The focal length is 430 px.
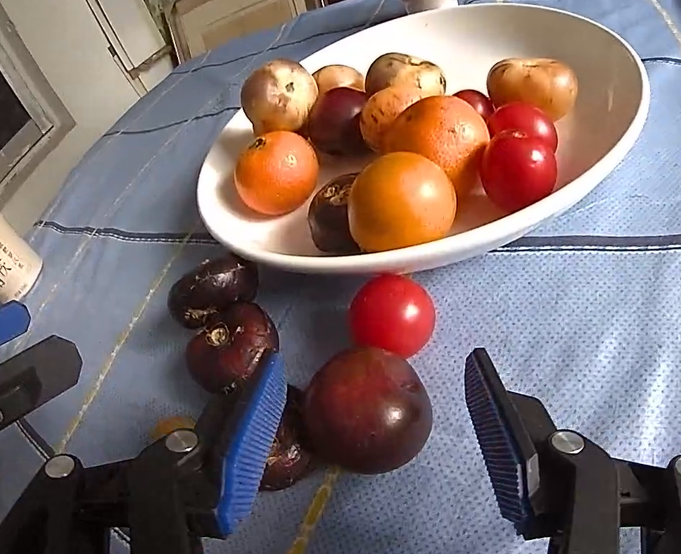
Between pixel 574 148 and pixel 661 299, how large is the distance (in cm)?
8.5

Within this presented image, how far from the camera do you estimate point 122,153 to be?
1.517ft

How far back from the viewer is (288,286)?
204mm

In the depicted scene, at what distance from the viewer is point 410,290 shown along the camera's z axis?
0.476 ft

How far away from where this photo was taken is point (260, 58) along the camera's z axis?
0.489 metres

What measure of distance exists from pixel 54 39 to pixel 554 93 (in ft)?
5.047

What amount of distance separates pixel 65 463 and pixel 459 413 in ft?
0.382

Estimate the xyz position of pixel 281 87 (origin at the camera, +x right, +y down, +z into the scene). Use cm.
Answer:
(-3.3, -9.9, 21.1)

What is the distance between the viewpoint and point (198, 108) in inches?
17.75

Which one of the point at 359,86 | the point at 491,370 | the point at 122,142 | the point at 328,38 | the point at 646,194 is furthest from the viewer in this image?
the point at 122,142

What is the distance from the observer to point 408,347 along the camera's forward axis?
14.3cm

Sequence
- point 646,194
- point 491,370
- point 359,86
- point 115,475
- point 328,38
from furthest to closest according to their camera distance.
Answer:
point 328,38
point 359,86
point 646,194
point 491,370
point 115,475

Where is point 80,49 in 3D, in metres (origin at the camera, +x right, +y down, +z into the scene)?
(-0.913, -0.749, 1.138)

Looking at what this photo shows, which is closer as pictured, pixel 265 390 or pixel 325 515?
pixel 265 390

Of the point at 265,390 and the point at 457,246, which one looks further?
the point at 457,246

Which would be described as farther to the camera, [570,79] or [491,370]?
[570,79]

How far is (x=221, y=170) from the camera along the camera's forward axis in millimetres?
251

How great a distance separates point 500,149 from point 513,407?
9.9 cm

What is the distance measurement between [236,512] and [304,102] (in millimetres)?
202

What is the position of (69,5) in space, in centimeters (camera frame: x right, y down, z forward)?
(-95.5, -89.4, 104.8)

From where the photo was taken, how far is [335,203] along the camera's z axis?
179 mm

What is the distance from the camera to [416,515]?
0.394ft

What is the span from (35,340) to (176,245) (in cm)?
15.9
